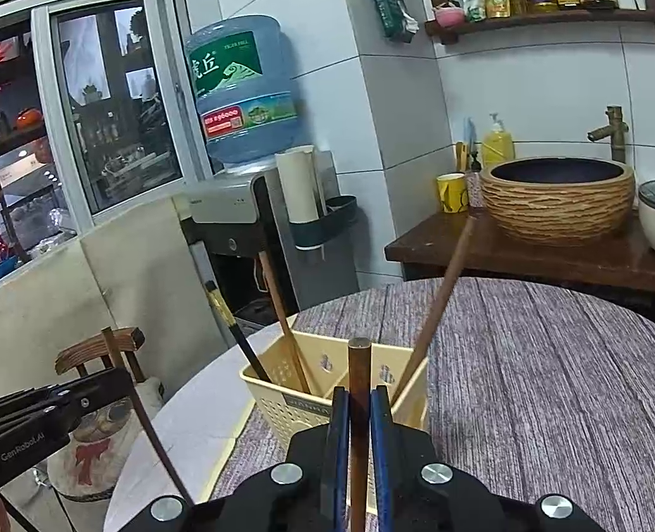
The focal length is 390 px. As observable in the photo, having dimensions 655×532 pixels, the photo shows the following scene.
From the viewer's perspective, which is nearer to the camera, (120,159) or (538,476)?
(538,476)

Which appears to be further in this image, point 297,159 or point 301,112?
point 301,112

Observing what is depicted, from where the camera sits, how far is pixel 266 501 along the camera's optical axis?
6.3 cm

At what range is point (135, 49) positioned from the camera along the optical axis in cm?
98.7

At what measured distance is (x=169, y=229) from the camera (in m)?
1.072

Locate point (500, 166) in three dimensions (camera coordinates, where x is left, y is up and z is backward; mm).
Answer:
(-443, 269, -923)

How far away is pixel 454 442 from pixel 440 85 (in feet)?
3.646

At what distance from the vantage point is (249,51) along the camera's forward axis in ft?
2.748

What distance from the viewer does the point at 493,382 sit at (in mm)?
431

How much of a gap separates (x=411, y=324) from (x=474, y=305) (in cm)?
11.2

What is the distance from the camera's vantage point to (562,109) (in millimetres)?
907

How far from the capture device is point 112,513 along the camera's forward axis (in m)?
0.353

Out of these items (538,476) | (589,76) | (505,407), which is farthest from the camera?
(589,76)

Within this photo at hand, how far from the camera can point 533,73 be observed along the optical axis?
36.23 inches

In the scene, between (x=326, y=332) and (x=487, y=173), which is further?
(x=487, y=173)

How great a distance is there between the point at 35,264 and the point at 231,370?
654 millimetres

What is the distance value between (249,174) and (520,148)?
0.795 m

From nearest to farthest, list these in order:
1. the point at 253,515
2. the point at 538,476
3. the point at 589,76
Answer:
the point at 253,515, the point at 538,476, the point at 589,76

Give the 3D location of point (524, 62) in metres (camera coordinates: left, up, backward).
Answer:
(-0.557, 0.614, -0.924)

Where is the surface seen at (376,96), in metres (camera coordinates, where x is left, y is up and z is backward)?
(-0.115, 0.429, -0.911)

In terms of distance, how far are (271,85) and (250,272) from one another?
50.9 centimetres

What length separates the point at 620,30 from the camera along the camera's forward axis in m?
0.679

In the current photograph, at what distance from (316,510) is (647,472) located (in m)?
0.378
